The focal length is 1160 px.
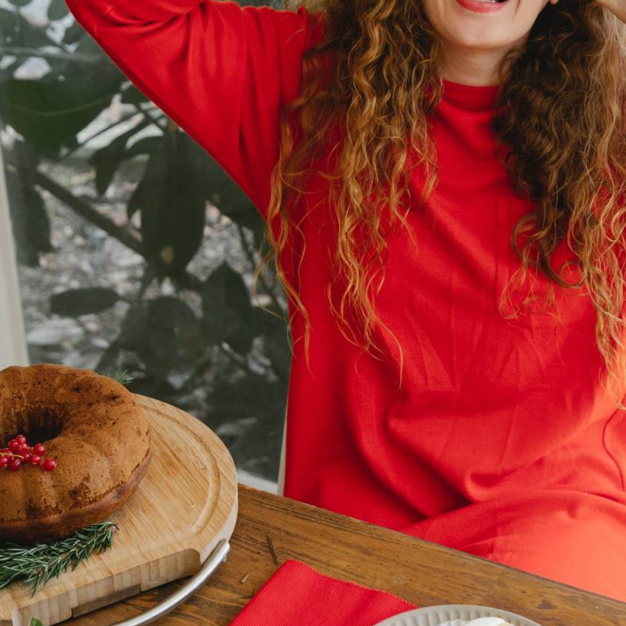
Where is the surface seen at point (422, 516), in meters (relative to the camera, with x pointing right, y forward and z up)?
(0.15, 1.58, -0.28)

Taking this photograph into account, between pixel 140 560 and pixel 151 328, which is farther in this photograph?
pixel 151 328

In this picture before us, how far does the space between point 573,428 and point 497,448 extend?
0.11m

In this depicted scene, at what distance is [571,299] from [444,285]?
0.17 meters

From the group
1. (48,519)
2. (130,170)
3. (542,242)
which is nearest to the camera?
(48,519)

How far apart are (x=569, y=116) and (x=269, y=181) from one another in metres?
0.44

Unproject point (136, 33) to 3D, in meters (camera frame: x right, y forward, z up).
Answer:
(-0.23, 1.53, 0.36)

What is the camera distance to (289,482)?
1.70 m

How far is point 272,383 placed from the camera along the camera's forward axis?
260 cm

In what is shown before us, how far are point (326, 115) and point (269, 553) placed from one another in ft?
2.05

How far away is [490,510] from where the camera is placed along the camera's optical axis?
151 cm

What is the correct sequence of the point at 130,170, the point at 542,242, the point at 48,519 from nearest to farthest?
the point at 48,519 < the point at 542,242 < the point at 130,170

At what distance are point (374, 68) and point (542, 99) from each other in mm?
220

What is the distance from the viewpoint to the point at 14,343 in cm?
268

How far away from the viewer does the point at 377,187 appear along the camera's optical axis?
1.52 meters

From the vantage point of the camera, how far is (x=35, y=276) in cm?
262

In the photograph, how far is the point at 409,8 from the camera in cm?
153

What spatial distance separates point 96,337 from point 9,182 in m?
0.40

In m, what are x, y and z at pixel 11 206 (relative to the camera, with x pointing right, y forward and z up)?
(-0.65, 2.56, 0.23)

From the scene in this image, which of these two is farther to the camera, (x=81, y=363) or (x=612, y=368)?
(x=81, y=363)

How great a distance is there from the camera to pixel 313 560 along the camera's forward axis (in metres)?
1.16

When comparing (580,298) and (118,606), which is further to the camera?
(580,298)

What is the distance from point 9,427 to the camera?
1.22 m
